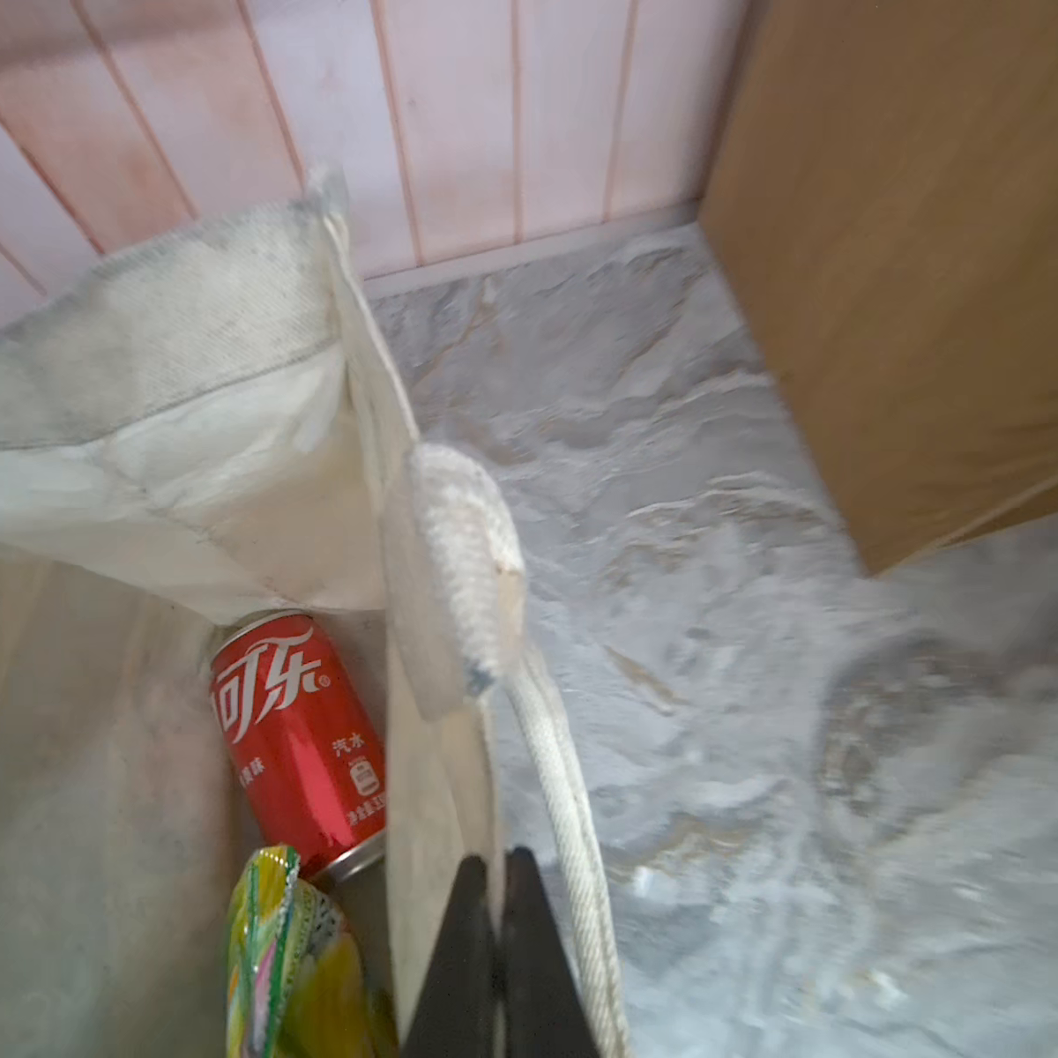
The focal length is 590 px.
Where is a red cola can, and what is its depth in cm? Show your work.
Position in the image: (303, 740)
Opposite edges: (247, 623), (358, 868)
Size in the image = sqrt((358 - 247)^2 + (868 - 623)^2) = 269 px
True size ≈ 10.4 cm
Distance = focal length * true size / size in the image = 590 * 10.4 / 269 = 22.8 cm
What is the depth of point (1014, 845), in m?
0.298
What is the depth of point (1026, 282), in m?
0.216
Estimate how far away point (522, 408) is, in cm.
38.7
